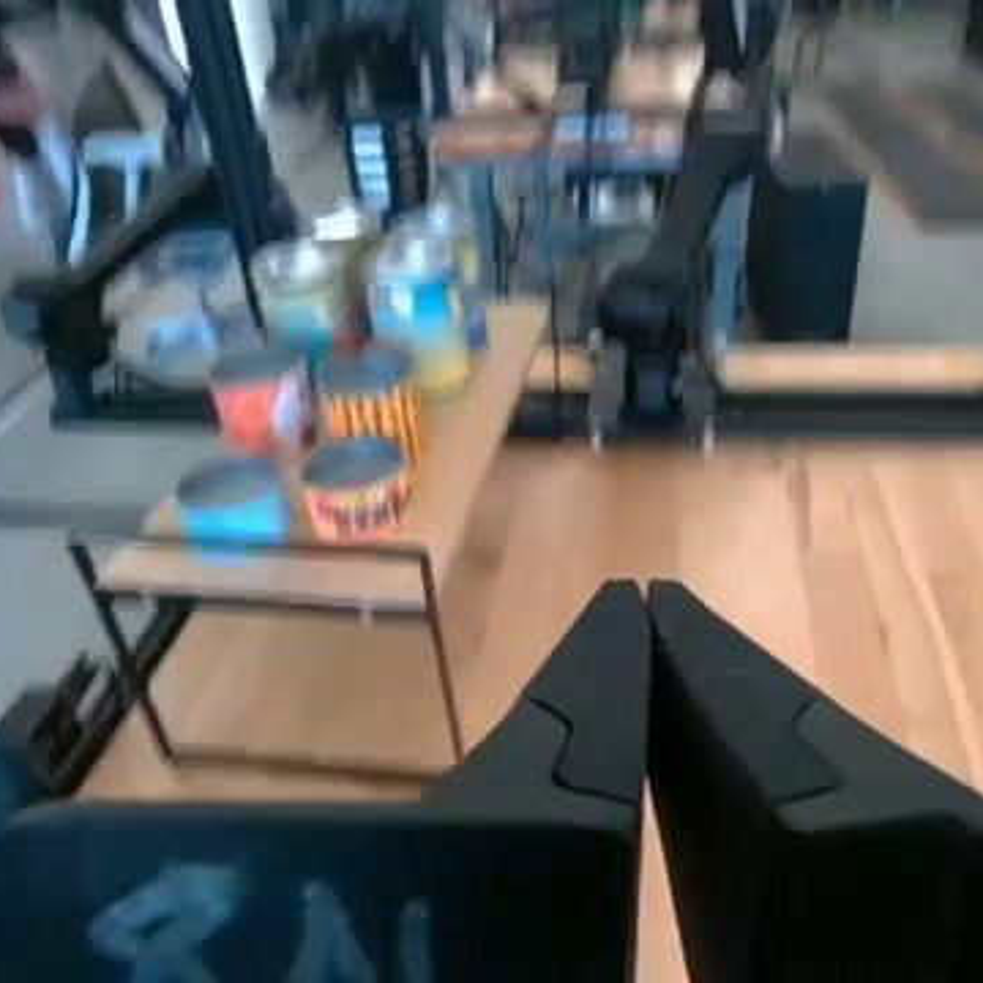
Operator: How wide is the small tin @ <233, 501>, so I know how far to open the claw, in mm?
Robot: 59 millimeters.
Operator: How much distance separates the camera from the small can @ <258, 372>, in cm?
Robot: 57.0 centimeters.
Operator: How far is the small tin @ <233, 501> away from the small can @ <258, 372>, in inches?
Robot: 4.3 inches.
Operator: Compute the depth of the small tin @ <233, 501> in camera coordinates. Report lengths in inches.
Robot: 19.6 inches.
